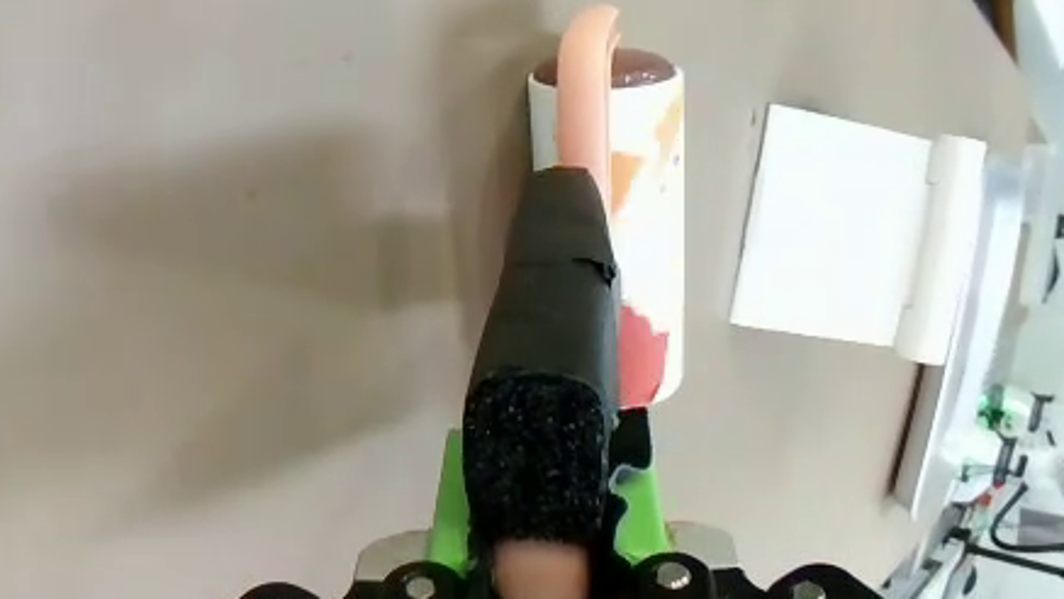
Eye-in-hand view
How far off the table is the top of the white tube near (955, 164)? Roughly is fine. It reaches 88 millimeters.
